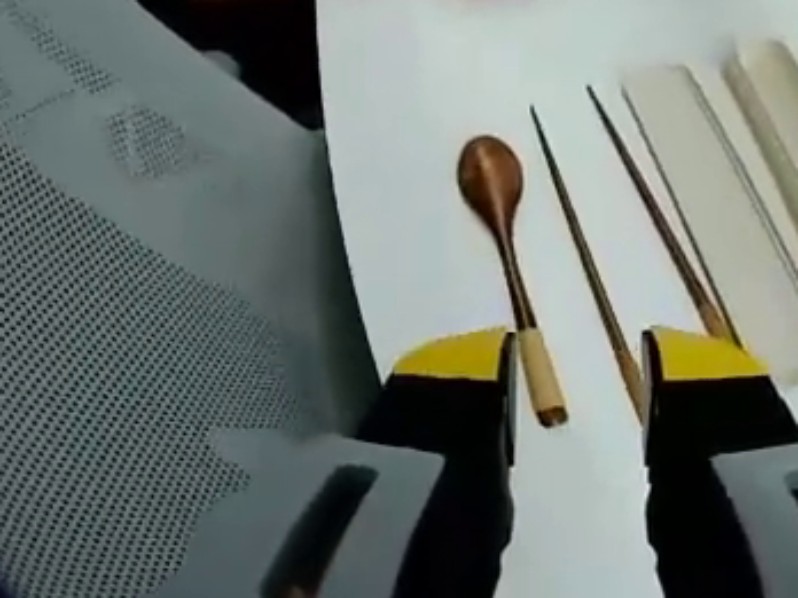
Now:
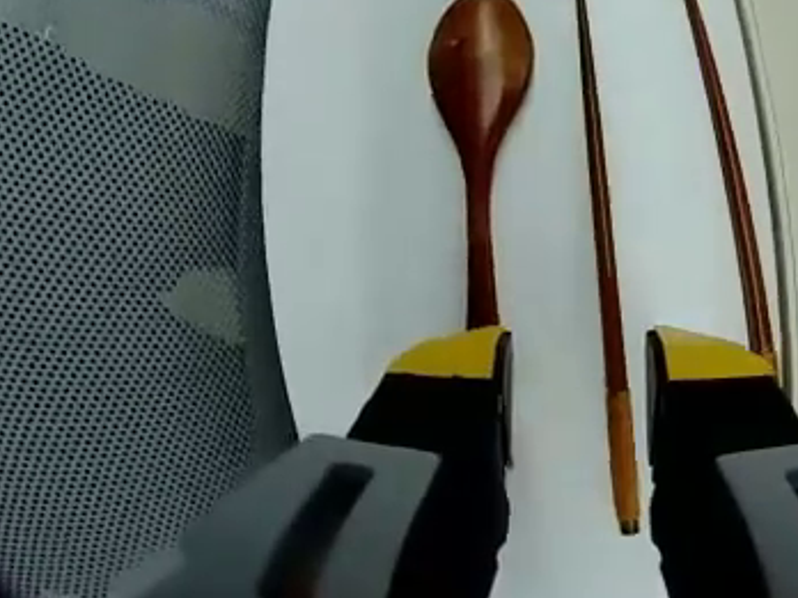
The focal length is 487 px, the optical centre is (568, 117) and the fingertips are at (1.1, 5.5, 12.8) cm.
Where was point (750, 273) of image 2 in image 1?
[691, 281]
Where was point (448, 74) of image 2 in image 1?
[474, 189]
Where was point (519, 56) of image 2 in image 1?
[512, 170]
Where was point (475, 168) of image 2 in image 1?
[502, 239]
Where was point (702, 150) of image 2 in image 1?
[636, 209]
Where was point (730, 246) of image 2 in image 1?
[672, 267]
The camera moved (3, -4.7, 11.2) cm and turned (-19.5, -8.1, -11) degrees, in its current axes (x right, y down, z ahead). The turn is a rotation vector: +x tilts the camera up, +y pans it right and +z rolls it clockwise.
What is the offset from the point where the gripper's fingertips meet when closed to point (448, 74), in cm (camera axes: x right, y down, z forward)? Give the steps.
Same point in image 1: (474, 189)
Lens distortion: small
Corrected for the turn = (474, 189) rotated by (19.5, 8.1, 11) degrees = (548, 10)
Disparity in x = 548 - 448 = 100 px
Pixels from centre = 548 - 568 = -20 px
Depth = (focal length · move right - pixels from centre · move ahead) / disparity = (487 · 3 - (-20) · 11.2) / 100 = (1461 - (-224)) / 100 = 1685 / 100 = 16.9 cm
Right of the camera = (x - centre x) · depth / focal length = (448 - 568) · 16.9 / 487 = -4.2 cm
Down from the camera = (y - centre y) · depth / focal length = (74 - 117) · 16.9 / 487 = -1.5 cm
Offset = (right, down, depth) - fingertips = (-4.2, -1.5, 16.9) - (1.1, 5.5, 12.8) = (-5.3, -7.0, 4.1) cm
Would closing now pinch that exact spot? no
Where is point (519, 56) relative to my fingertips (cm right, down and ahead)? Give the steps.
Same point in image 1: (512, 170)
Lens distortion: small
Corrected for the turn = (512, 170) rotated by (19.5, 8.1, 11) degrees = (588, -2)
Disparity in x = 588 - 519 = 69 px
Pixels from centre = 588 - 568 = 20 px
Depth = (focal length · move right - pixels from centre · move ahead) / disparity = (487 · 3 - 20 · 11.2) / 69 = (1461 - 224) / 69 = 1237 / 69 = 17.9 cm
Right of the camera = (x - centre x) · depth / focal length = (519 - 568) · 17.9 / 487 = -1.8 cm
Down from the camera = (y - centre y) · depth / focal length = (56 - 117) · 17.9 / 487 = -2.2 cm
Offset = (right, down, depth) - fingertips = (-1.8, -2.2, 17.9) - (1.1, 5.5, 12.8) = (-2.9, -7.7, 5.1) cm
Would closing now pinch that exact spot? no
